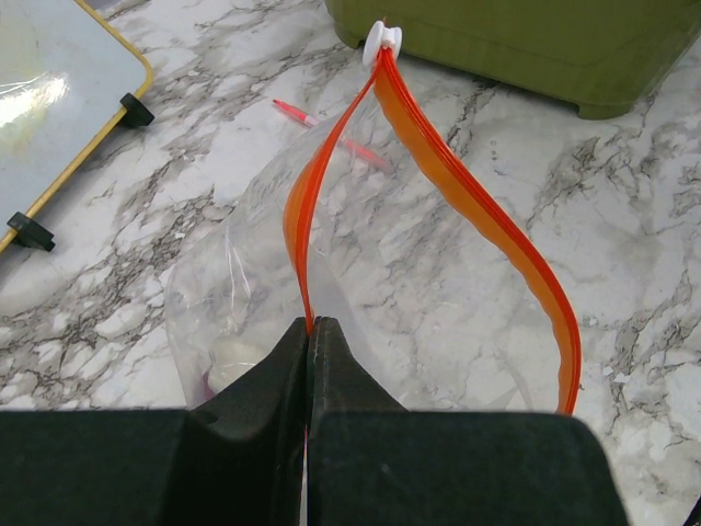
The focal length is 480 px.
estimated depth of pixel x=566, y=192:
0.422 m
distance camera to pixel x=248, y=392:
0.085 m
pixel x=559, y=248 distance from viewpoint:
0.393 m
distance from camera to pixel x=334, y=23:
0.507 m
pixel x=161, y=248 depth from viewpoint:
0.389 m
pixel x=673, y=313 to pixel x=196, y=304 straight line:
0.362 m
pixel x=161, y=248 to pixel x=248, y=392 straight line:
0.335 m
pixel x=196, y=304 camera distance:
0.356 m
